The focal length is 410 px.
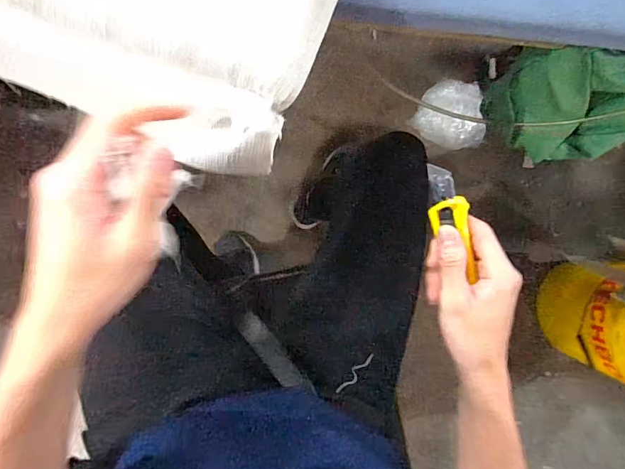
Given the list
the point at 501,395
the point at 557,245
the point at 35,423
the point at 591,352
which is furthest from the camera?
the point at 557,245

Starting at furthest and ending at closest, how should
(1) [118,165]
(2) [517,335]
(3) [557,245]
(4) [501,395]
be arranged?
(2) [517,335] → (3) [557,245] → (4) [501,395] → (1) [118,165]

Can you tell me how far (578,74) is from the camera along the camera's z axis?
0.49 m

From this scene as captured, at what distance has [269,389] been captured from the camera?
49.3 cm

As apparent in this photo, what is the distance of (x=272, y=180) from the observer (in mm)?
1030

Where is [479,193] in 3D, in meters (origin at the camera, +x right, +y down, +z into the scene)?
(0.548, -0.141, 1.346)

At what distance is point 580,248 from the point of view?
1.11 meters

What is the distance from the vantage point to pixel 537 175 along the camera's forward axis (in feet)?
3.84

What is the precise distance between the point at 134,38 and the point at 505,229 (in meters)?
1.27

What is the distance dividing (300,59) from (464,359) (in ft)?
0.92

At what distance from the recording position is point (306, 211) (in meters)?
1.04

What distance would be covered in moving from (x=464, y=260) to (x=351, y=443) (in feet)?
0.71

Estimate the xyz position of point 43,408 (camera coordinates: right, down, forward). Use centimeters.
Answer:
(-16.7, 10.6, 27.1)

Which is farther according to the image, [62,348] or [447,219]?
[447,219]

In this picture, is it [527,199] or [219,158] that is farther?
[527,199]

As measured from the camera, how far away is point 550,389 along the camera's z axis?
1276mm

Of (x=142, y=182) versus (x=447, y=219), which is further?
(x=447, y=219)

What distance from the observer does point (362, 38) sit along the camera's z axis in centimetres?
101.5

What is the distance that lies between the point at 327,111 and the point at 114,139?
89.8cm

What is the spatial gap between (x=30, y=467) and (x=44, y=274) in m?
0.13

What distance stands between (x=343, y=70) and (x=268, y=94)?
85.1 cm

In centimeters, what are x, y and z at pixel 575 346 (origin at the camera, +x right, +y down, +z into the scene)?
(65.0, 26.9, 105.0)

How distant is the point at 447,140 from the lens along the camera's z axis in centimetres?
103.0
